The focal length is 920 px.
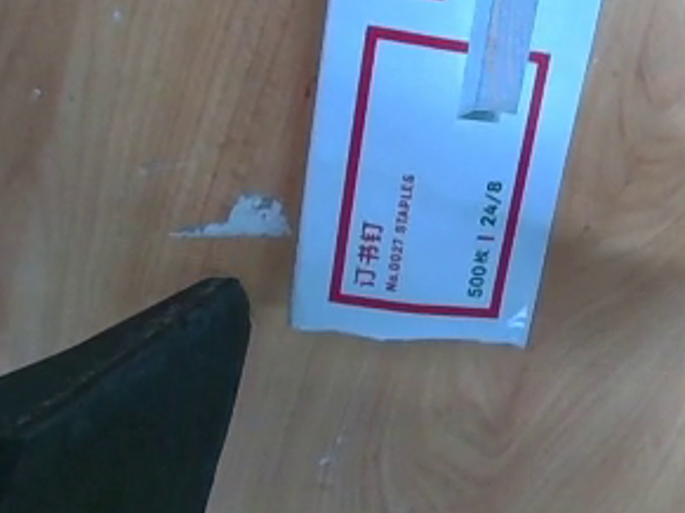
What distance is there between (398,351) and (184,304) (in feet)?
0.135

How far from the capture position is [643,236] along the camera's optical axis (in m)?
0.155

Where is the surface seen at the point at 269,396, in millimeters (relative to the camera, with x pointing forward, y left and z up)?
(166, 12, -24)

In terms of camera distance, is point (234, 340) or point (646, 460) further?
point (646, 460)

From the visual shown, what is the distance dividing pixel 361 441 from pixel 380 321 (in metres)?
0.034

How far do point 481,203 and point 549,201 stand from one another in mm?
11

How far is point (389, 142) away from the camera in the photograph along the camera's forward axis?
13.4 cm

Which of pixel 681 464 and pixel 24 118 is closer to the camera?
pixel 24 118

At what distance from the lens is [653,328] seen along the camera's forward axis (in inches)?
6.39

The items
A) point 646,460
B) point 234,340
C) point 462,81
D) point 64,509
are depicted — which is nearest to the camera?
point 64,509

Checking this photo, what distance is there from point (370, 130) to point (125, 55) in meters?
0.038

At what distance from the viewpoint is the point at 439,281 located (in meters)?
0.143

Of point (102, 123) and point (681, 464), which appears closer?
point (102, 123)

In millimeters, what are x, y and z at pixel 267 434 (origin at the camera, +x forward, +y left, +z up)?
(169, 13, -31)

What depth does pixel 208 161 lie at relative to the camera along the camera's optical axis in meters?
0.148

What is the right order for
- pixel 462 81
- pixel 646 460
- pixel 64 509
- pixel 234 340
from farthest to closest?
pixel 646 460, pixel 234 340, pixel 462 81, pixel 64 509

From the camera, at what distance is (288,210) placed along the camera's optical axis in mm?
152

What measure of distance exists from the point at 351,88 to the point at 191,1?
0.091ft

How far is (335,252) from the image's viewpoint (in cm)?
14.2

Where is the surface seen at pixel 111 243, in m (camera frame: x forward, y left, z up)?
(0.154, 0.036, 0.002)

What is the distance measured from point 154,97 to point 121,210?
0.063 feet

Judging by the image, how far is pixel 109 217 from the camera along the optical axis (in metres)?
0.152

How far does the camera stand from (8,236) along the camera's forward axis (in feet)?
0.502
